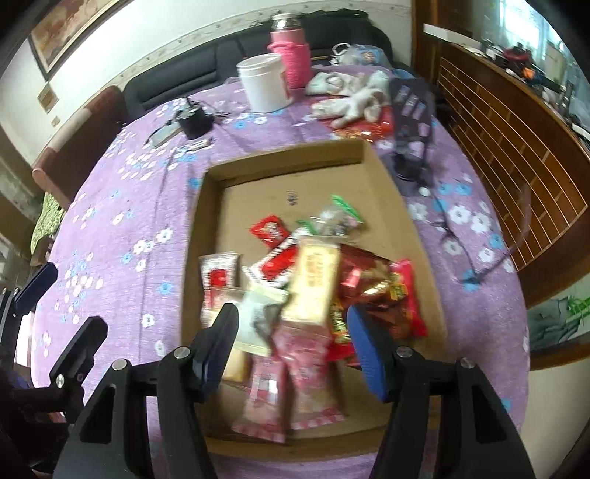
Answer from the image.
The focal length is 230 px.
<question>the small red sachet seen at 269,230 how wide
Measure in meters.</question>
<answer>Roughly 0.030 meters</answer>
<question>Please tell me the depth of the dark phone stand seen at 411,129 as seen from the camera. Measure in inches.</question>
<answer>Roughly 7.6 inches</answer>
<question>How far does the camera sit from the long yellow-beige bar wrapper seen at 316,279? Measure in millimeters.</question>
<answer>Roughly 179 millimeters</answer>
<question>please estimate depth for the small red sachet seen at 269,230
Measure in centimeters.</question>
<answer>Roughly 22.5 centimeters</answer>
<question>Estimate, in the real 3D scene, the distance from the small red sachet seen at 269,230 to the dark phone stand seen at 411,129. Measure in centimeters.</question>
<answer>Roughly 18.8 centimeters</answer>
